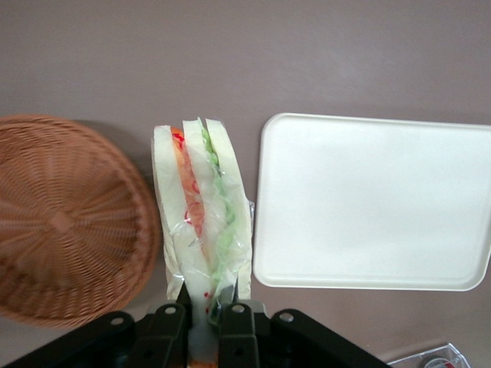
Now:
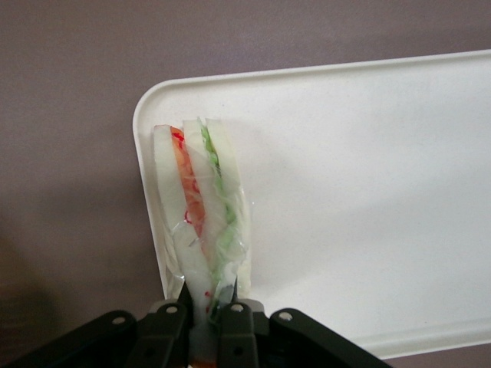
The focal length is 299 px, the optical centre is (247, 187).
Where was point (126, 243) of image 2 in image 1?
hidden
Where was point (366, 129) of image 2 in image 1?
[384, 154]
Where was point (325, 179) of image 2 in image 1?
[356, 178]
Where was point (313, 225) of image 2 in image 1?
[345, 203]
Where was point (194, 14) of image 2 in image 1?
[305, 79]
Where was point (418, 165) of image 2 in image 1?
[409, 180]
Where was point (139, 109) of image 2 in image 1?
[267, 123]
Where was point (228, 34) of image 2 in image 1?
[320, 92]
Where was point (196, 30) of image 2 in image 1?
[304, 87]
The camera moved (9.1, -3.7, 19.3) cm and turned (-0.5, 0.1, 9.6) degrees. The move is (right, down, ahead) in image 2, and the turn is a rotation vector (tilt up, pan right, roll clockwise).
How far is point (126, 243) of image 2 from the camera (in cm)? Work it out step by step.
Same point in image 1: hidden, so can't triangulate
Estimated depth ≈ 25.1 cm
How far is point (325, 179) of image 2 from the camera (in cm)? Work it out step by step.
Same point in image 1: (356, 178)
Lens distortion: small
Without the rotation = (356, 178) rotated by (0.5, -0.1, -9.6) degrees = (352, 157)
Disparity in x = 352 - 325 = 27 px
Pixels from centre = 352 - 247 = 105 px
Depth = (focal length * move right - pixels from centre * move ahead) / disparity = (299 * 9.1 - 105 * 19.3) / 27 = (2720.9 - 2026.5) / 27 = 694.4 / 27 = 25.7 cm
